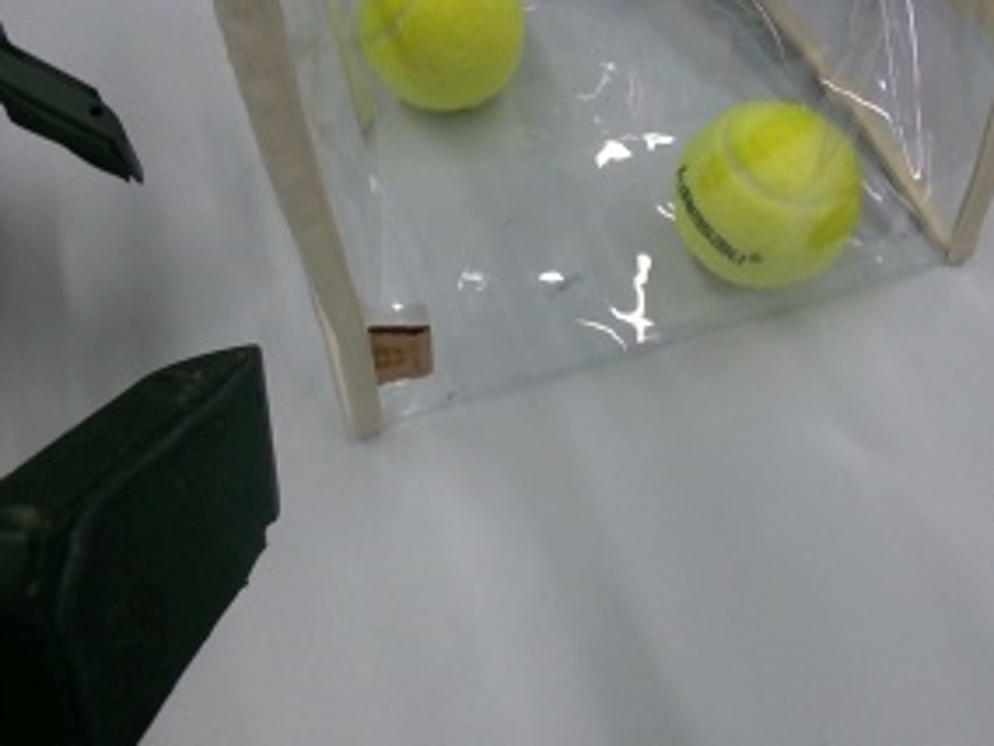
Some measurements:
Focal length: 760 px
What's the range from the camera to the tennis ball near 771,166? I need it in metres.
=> Around 0.248 metres.
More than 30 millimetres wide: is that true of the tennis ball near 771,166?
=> Yes
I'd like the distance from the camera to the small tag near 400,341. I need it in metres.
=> Approximately 0.218 metres.
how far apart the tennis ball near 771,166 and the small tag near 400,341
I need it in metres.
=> The distance is about 0.131 metres.
